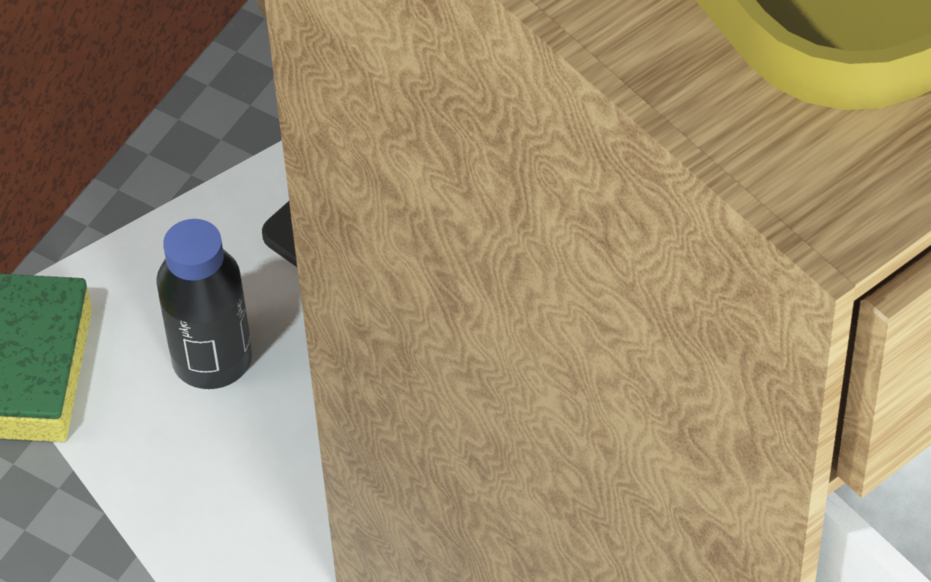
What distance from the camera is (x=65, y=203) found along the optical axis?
6.690ft

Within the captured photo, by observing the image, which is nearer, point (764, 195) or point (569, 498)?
point (764, 195)

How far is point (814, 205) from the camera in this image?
910 millimetres

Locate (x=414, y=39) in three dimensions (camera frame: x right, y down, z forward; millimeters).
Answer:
(-18, -89, 1035)

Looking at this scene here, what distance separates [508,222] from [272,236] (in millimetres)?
575

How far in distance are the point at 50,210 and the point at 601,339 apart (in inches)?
40.82

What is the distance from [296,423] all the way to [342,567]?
0.118 meters

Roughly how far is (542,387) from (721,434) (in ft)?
0.405

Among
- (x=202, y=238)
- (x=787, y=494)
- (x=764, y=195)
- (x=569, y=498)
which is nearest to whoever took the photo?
(x=764, y=195)

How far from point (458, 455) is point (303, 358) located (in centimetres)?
35.6

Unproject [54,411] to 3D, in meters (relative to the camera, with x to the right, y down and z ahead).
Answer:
(-0.215, 0.063, 1.529)

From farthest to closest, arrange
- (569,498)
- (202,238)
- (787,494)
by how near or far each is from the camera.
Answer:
(202,238)
(569,498)
(787,494)

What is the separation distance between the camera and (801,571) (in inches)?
40.07

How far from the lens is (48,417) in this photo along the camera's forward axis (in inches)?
60.27

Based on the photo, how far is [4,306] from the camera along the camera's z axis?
5.150ft

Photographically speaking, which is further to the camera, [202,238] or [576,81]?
[202,238]

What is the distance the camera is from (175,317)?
59.90 inches

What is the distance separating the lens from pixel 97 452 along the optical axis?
154.7 cm

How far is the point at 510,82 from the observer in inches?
38.98

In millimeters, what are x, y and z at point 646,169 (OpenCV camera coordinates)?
(58, -39, 943)

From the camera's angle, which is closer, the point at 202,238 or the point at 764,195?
the point at 764,195

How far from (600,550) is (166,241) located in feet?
1.367

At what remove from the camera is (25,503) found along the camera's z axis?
5.023 feet
